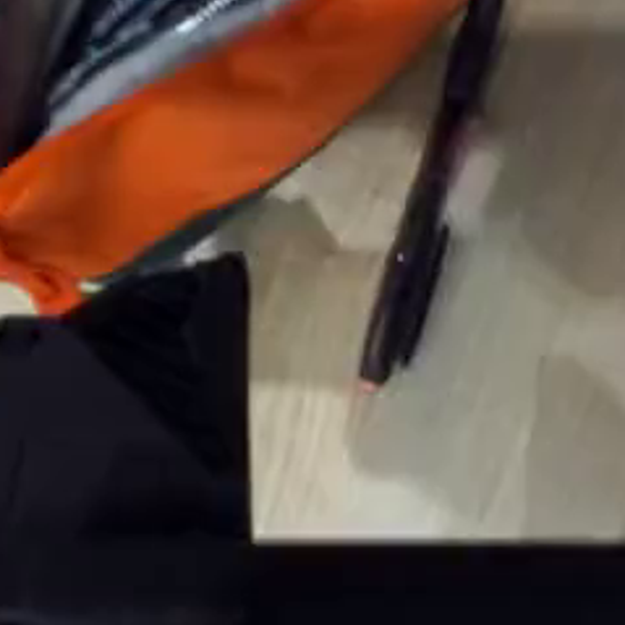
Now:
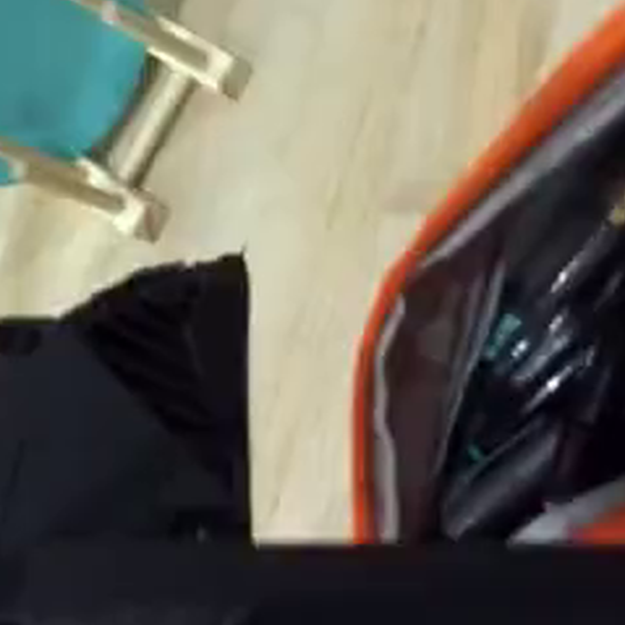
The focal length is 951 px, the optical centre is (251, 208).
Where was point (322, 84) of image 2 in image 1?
out of view
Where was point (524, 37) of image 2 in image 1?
out of view
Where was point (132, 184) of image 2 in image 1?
out of view
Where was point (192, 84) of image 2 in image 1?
out of view
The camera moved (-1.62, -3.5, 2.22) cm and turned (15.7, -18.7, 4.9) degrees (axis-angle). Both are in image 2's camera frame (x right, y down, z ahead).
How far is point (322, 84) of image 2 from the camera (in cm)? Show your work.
Match in image 1: out of view, so can't triangulate
Depth ~ 36.8 cm
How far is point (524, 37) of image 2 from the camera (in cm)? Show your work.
Match in image 1: out of view, so can't triangulate
Depth ~ 32.9 cm
